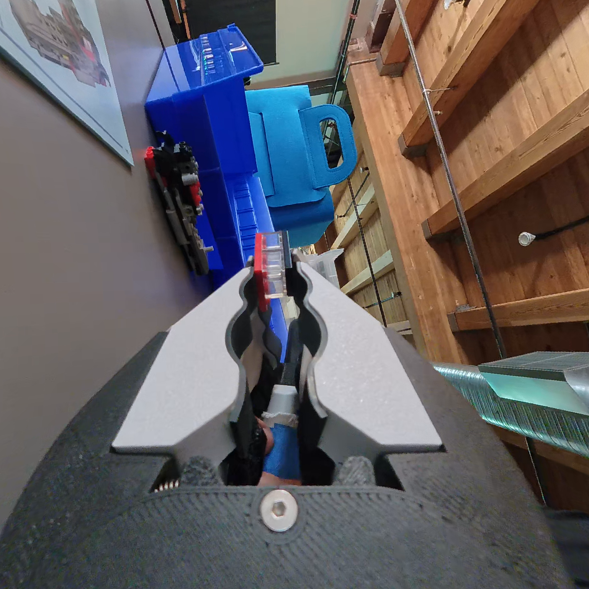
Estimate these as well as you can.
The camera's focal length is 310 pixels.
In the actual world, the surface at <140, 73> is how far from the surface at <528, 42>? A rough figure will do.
370 centimetres.
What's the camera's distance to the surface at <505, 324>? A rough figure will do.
309 centimetres.
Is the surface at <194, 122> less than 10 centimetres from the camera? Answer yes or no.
No.
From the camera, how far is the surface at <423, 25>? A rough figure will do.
394 centimetres.
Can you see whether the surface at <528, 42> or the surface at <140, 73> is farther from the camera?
The surface at <528, 42>.
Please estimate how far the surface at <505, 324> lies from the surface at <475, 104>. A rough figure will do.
227 centimetres.
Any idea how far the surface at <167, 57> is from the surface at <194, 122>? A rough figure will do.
21 centimetres.
